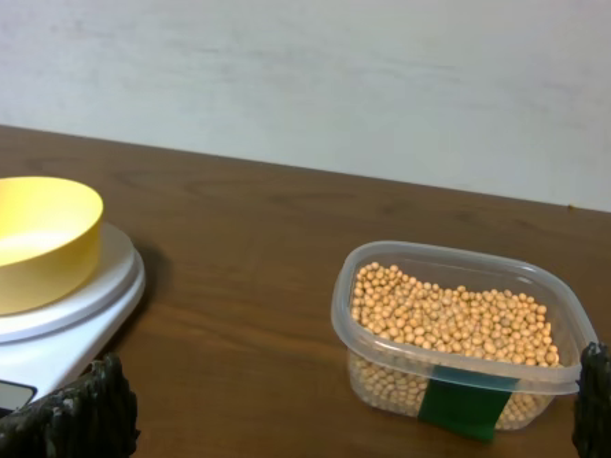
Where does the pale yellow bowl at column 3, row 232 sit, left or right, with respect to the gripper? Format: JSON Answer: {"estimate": "left"}
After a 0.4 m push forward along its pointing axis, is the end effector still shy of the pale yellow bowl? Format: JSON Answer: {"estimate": false}
